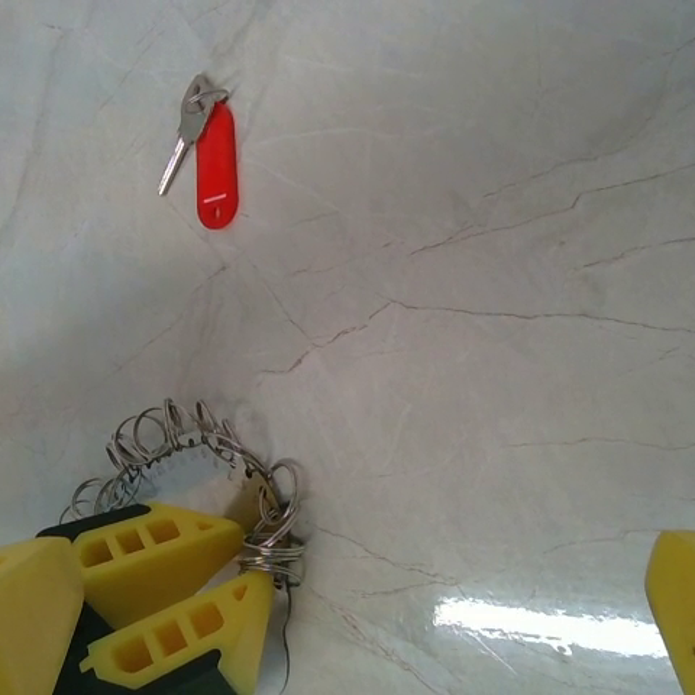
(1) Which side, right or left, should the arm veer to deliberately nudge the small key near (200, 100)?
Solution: Left
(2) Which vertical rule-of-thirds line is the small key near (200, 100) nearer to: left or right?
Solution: Left
